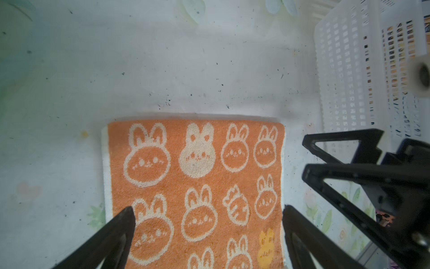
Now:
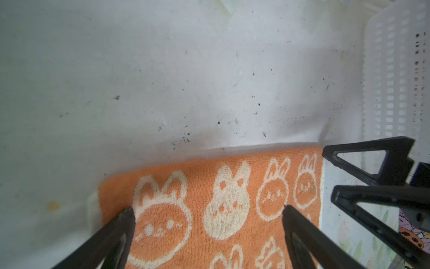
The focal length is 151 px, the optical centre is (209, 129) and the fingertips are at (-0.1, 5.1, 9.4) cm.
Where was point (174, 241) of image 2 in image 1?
[158, 172]
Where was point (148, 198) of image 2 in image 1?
[140, 140]
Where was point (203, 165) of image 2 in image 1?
[176, 121]
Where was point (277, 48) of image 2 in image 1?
[236, 46]
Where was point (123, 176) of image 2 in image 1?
[123, 121]
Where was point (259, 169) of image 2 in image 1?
[221, 130]
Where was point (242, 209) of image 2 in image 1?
[209, 159]
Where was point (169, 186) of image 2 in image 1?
[154, 133]
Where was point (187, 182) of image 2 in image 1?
[166, 131]
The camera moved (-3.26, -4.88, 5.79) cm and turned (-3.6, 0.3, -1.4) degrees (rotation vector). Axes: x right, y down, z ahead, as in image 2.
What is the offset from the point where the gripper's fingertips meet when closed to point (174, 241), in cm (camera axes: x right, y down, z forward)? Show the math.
In image 1: (158, 172)
Lens distortion: small
Corrected for the turn = (158, 172) rotated by (3.6, -0.3, 1.4) degrees = (157, 161)
Disparity in y = 161 − 241 = -80 px
Pixels from centre = 161 − 129 = 32 px
Depth = (focal length × move down − pixels from centre × move ahead) / disparity = (151 × (-4.88) − 32 × 5.79) / (-80) = (-736.88 − 185.28) / (-80) = -922.16 / (-80) = 11.5 cm
Right of the camera ≈ -2.7 cm
Down from the camera ≈ 8.0 cm
From the fingertips = (right, down, depth) − fingertips = (-2.7, 8.0, 11.5) − (-0.1, 5.1, 9.4) = (-2.6, 2.9, 2.1) cm
Is that point where the fingertips would close? no
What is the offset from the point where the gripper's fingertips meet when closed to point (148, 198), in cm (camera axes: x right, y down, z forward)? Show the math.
In image 1: (140, 140)
Lens distortion: small
Corrected for the turn = (140, 140) rotated by (3.6, -0.3, 1.4) degrees = (139, 129)
Disparity in y = 129 − 198 = -69 px
Pixels from centre = 129 − 129 = 0 px
Depth = (focal length × move down − pixels from centre × move ahead) / disparity = (151 × (-4.88) − 0 × 5.79) / (-69) = (-736.88 − 0) / (-69) = -736.88 / (-69) = 10.7 cm
Right of the camera ≈ -4.3 cm
Down from the camera ≈ 4.6 cm
From the fingertips = (right, down, depth) − fingertips = (-4.3, 4.6, 10.7) − (-0.1, 5.1, 9.4) = (-4.2, -0.5, 1.3) cm
Is that point where the fingertips would close? maybe
